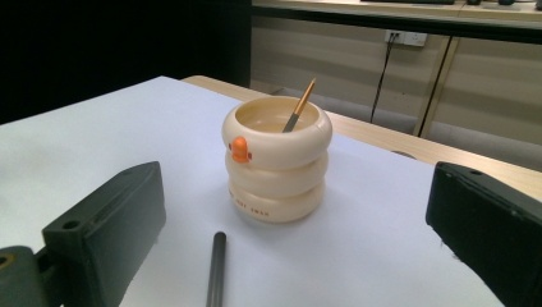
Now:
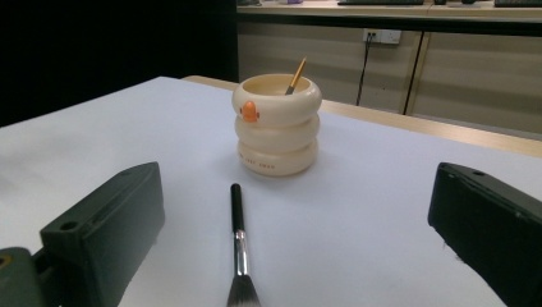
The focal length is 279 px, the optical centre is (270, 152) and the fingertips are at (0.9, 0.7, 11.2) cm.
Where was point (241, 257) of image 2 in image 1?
out of view
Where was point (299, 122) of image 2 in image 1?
[302, 164]
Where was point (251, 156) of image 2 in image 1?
[242, 197]
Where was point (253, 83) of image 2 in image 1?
[251, 107]
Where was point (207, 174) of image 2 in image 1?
[193, 211]
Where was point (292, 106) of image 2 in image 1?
[293, 146]
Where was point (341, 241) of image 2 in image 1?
out of view
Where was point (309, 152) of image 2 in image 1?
[314, 196]
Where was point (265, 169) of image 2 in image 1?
[258, 215]
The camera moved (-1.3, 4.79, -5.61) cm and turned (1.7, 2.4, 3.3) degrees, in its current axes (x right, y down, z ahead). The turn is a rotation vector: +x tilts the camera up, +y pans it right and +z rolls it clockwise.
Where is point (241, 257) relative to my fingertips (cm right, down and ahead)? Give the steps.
Same point in image 1: out of view, so can't triangulate
Depth ≈ 22.5 cm
Right of the camera = (x - centre x) · depth / focal length = (241 - 270) · 22.5 / 279 = -2.3 cm
Down from the camera = (y - centre y) · depth / focal length = (257 - 152) · 22.5 / 279 = 8.5 cm
From the fingertips = (right, down, depth) - fingertips = (-2.3, 8.5, 22.5) - (0.9, 0.7, 11.2) = (-3.2, 7.8, 11.3) cm
Between the fingers? no
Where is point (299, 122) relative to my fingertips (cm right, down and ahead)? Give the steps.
Same point in image 1: (302, 164)
Lens distortion: small
Without the rotation = (302, 164) rotated by (-1.7, -2.4, -3.3) degrees = (291, 171)
Parallax in y = 171 - 122 = 49 px
Pixels from centre = 171 - 152 = 19 px
Depth = (focal length · move down - pixels from centre · move ahead) / parallax = (279 · 4.79 - 19 · (-5.61)) / 49 = (1336.41 - (-106.59)) / 49 = 1443 / 49 = 29.4 cm
Right of the camera = (x - centre x) · depth / focal length = (299 - 270) · 29.4 / 279 = 3.1 cm
Down from the camera = (y - centre y) · depth / focal length = (122 - 152) · 29.4 / 279 = -3.2 cm
From the fingertips = (right, down, depth) - fingertips = (3.1, -3.2, 29.4) - (0.9, 0.7, 11.2) = (2.2, -3.9, 18.2) cm
Between the fingers? no
